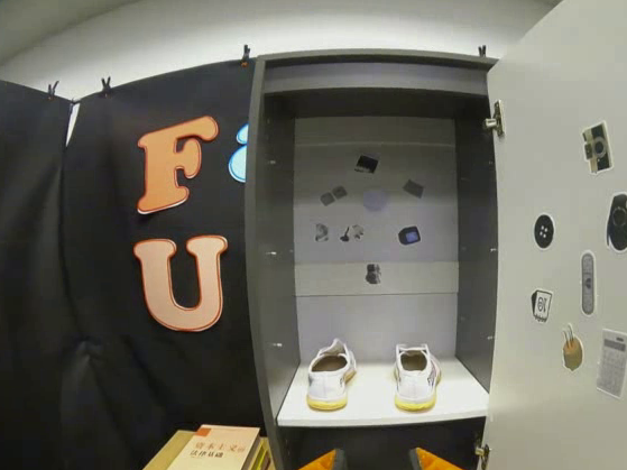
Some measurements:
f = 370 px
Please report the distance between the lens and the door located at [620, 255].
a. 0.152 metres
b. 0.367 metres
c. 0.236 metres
c. 0.236 metres
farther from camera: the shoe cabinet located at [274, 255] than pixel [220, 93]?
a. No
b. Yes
a. No
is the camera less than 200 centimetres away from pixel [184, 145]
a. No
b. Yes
b. Yes
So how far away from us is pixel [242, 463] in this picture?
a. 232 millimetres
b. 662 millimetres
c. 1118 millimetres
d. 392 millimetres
b. 662 millimetres
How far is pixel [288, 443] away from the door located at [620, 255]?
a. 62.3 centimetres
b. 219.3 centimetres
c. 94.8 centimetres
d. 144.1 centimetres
a. 62.3 centimetres
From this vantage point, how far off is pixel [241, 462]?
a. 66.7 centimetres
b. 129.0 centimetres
a. 66.7 centimetres
